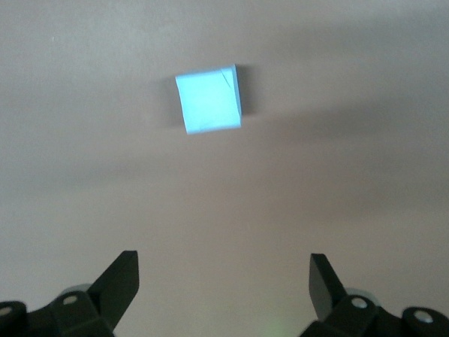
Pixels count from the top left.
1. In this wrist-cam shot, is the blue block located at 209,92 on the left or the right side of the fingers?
left
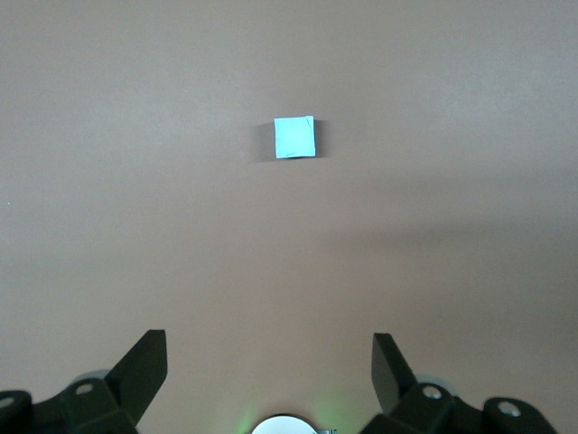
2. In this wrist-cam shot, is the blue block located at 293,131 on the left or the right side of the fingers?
right
